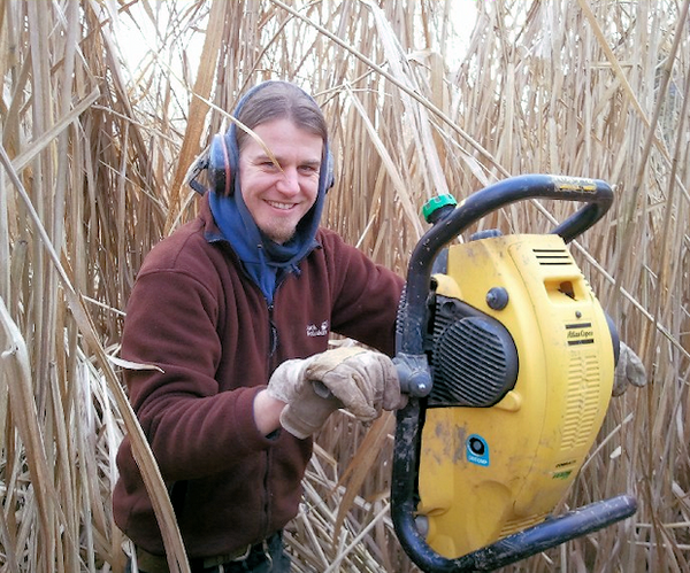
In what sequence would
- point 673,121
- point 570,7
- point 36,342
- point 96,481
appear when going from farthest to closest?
point 673,121, point 570,7, point 96,481, point 36,342

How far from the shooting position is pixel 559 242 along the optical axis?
95cm

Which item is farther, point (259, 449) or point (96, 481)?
point (96, 481)

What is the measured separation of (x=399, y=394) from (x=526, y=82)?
3.29 ft

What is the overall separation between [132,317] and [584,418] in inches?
26.4

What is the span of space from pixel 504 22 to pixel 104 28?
2.98 feet

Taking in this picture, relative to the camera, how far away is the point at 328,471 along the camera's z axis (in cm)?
178

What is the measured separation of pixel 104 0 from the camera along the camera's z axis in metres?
0.81

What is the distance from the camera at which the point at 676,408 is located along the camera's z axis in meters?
1.44

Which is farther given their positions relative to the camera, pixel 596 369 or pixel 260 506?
pixel 260 506

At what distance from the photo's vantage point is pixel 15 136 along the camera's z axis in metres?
0.75

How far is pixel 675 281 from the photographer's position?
1440 mm

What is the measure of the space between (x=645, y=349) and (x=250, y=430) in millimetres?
914

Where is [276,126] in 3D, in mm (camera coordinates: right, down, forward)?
(-116, -270, 1159)

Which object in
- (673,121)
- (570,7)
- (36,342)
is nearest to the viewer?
(36,342)

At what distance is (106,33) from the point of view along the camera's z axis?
0.94 m

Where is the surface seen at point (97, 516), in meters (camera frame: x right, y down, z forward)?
(-0.43, 0.40, 1.18)

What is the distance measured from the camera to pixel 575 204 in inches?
59.7

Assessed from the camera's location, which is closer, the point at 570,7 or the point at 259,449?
the point at 259,449

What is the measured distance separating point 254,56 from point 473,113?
0.52 metres

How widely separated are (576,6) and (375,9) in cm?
52

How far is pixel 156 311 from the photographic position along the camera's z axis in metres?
1.04

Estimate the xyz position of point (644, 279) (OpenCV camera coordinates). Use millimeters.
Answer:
(614, -14, 1404)
